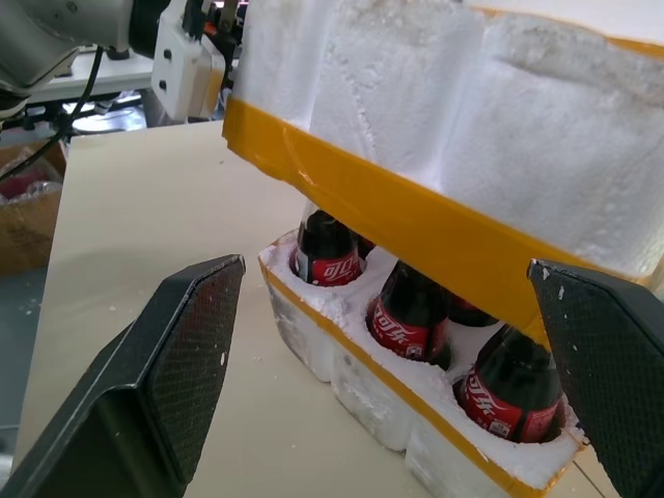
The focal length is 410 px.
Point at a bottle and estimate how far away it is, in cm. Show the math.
Location: (326, 258)
Opposite edges: (298, 240), (358, 256)
Size in pixels = sqrt((358 - 298)**2 + (256 - 240)**2) = 62 px
Actual size ~ 5.0 cm
Distance = focal length * actual size / size in pixels = 410 * 5.0 / 62 = 33.1 cm
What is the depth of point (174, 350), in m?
0.064
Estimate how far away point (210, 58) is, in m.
0.225
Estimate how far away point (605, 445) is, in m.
0.072
